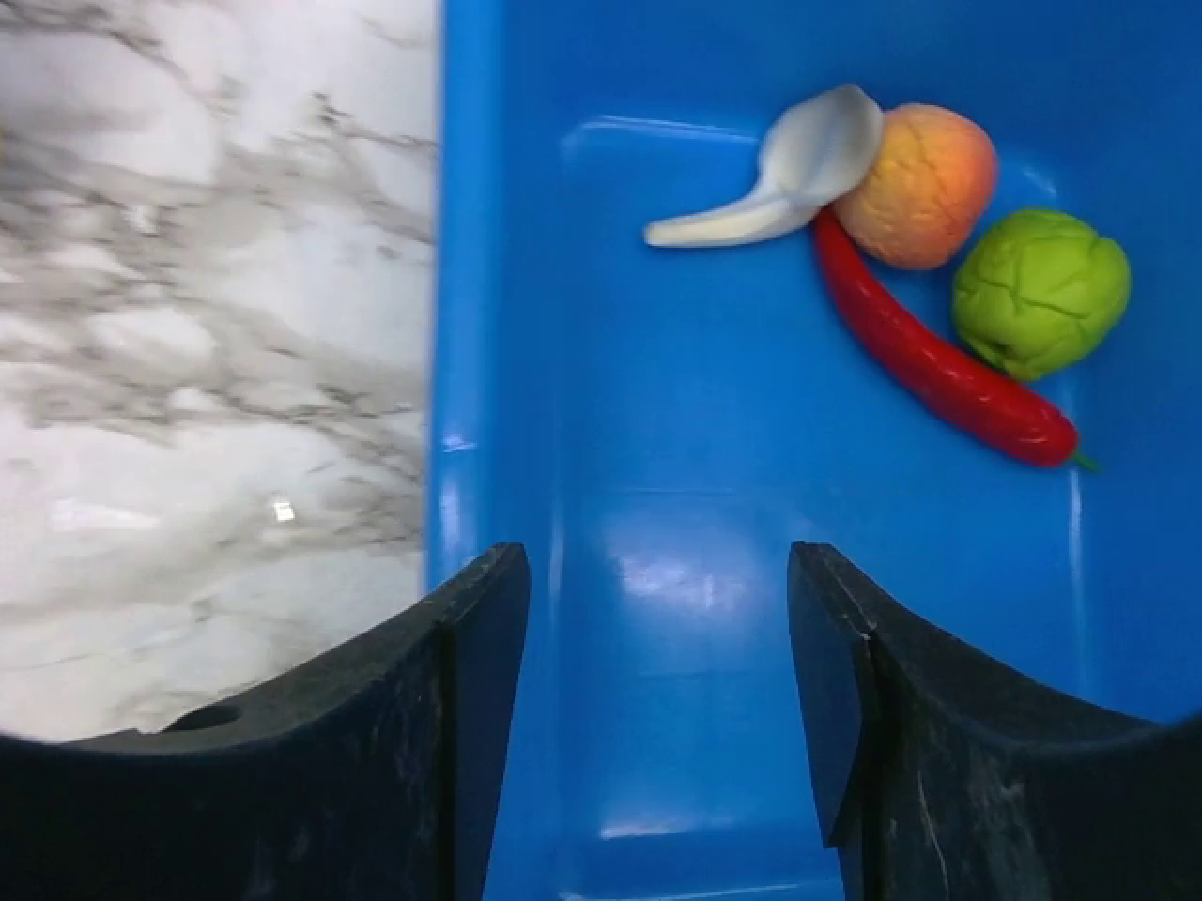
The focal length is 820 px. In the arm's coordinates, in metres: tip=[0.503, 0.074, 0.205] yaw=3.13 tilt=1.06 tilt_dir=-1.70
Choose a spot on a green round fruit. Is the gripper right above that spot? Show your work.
Green round fruit: pixel (1041, 290)
Where the gripper would land: (579, 578)
Gap right in the picture ≈ 0.174 m
Gap up in the picture ≈ 0.110 m
Picture right, in the arm's axes = (cos(yaw), sin(yaw)) = (cos(3.13), sin(3.13)) = (-1.000, 0.012)
Picture up, in the arm's axes = (-sin(yaw), cos(yaw)) = (-0.012, -1.000)
Move = gap right * picture right + gap up * picture up = 0.174 * (-1.000, 0.012) + 0.110 * (-0.012, -1.000) = (-0.175, -0.108) m
Goal = tip + move = (0.503, 0.074) + (-0.175, -0.108) = (0.328, -0.034) m
Distance to move = sqrt((-0.175)^2 + (-0.108)^2) = 0.206 m
Lined up (within 0.02 m)? 0.206 >= 0.02, so no
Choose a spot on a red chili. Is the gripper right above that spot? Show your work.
Red chili: pixel (970, 395)
Where the gripper would land: (579, 578)
Gap right in the picture ≈ 0.159 m
Gap up in the picture ≈ 0.075 m
Picture right, in the arm's axes = (cos(yaw), sin(yaw)) = (cos(3.13), sin(3.13)) = (-1.000, 0.012)
Picture up, in the arm's axes = (-sin(yaw), cos(yaw)) = (-0.012, -1.000)
Move = gap right * picture right + gap up * picture up = 0.159 * (-1.000, 0.012) + 0.075 * (-0.012, -1.000) = (-0.160, -0.073) m
Goal = tip + move = (0.503, 0.074) + (-0.160, -0.073) = (0.343, 0.001) m
Distance to move = sqrt((-0.160)^2 + (-0.073)^2) = 0.176 m
Lined up (within 0.02 m)? 0.176 >= 0.02, so no
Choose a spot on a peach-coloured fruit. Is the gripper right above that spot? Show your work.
Peach-coloured fruit: pixel (921, 198)
Where the gripper would land: (579, 578)
Gap right in the picture ≈ 0.126 m
Gap up in the picture ≈ 0.146 m
Picture right, in the arm's axes = (cos(yaw), sin(yaw)) = (cos(3.13), sin(3.13)) = (-1.000, 0.012)
Picture up, in the arm's axes = (-sin(yaw), cos(yaw)) = (-0.012, -1.000)
Move = gap right * picture right + gap up * picture up = 0.126 * (-1.000, 0.012) + 0.146 * (-0.012, -1.000) = (-0.128, -0.144) m
Goal = tip + move = (0.503, 0.074) + (-0.128, -0.144) = (0.375, -0.070) m
Distance to move = sqrt((-0.128)^2 + (-0.144)^2) = 0.193 m
Lined up (within 0.02 m)? 0.193 >= 0.02, so no
